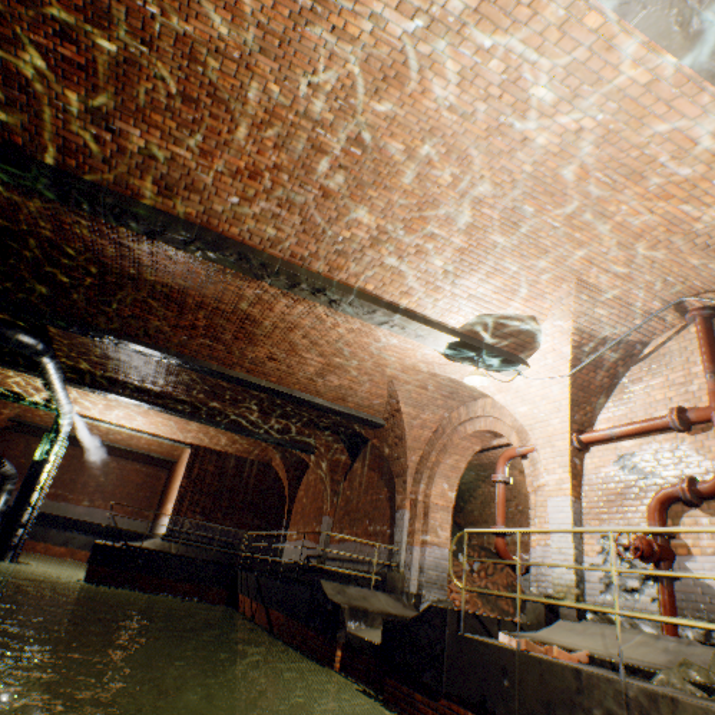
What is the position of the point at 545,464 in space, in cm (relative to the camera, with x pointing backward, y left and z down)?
(-848, -331, 192)

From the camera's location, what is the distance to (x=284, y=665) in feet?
34.8

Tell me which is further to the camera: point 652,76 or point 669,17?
point 652,76

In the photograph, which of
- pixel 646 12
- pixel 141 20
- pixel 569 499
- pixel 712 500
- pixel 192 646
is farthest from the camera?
pixel 192 646

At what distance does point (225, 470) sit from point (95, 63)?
56.8ft

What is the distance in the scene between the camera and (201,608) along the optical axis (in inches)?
615

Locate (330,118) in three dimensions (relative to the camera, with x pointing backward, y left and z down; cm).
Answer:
(-496, 32, -260)

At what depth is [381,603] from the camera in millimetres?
10237

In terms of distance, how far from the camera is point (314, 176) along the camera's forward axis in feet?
18.6

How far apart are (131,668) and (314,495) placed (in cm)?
825

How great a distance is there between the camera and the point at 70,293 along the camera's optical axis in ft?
29.8

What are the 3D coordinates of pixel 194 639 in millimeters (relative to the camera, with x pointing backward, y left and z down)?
(-15219, 5611, 9614)

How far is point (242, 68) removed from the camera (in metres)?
4.56

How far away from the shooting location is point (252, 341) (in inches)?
398

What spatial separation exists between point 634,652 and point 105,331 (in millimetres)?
10749

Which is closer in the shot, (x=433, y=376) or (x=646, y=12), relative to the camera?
(x=646, y=12)

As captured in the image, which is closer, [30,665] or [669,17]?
[669,17]

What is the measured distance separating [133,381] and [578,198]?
12.8 meters

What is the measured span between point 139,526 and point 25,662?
912 centimetres

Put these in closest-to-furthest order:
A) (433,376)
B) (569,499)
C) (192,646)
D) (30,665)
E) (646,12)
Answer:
(646,12), (569,499), (433,376), (192,646), (30,665)

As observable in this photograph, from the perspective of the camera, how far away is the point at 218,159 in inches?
218

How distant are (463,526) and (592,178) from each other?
15.2 meters

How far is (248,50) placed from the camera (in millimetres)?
4400
